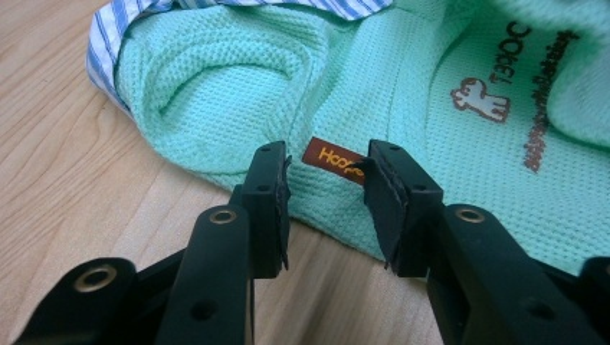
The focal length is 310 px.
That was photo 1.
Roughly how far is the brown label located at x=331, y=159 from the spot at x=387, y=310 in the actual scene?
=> ~50 millimetres
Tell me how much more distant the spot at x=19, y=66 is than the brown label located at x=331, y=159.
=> ~45 millimetres
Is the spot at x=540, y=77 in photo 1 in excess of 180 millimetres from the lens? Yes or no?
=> No
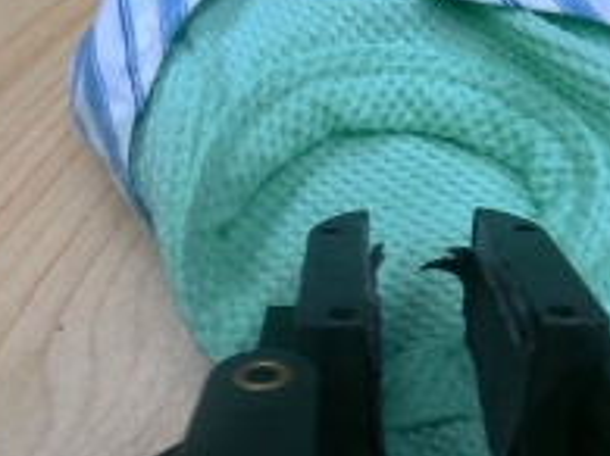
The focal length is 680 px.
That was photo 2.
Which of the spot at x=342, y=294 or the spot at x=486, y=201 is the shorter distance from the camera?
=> The spot at x=342, y=294
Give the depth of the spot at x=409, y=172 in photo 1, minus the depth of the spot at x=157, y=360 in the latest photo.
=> -34 millimetres
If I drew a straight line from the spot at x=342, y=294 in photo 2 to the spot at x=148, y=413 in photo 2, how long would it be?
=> ~47 millimetres
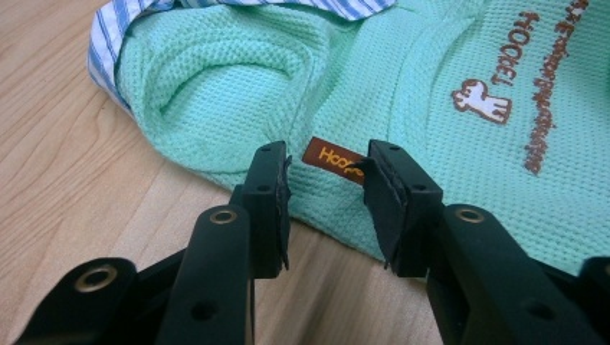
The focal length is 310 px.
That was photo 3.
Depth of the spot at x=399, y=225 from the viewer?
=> ~72 millimetres
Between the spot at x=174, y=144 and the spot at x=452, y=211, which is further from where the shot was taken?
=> The spot at x=174, y=144
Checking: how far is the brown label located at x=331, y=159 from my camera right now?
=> ~103 millimetres
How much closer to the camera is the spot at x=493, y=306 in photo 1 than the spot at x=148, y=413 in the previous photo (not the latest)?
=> 60 millimetres
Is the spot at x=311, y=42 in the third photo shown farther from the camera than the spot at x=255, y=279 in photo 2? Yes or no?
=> Yes
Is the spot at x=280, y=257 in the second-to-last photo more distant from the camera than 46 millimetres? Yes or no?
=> Yes
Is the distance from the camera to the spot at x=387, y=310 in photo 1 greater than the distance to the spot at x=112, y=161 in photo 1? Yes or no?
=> No
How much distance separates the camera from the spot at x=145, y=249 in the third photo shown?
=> ~104 millimetres
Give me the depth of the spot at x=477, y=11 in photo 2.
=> ~115 millimetres
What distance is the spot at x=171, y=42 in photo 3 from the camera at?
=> ~124 millimetres
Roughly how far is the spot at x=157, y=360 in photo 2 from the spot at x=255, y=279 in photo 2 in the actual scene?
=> ~24 millimetres
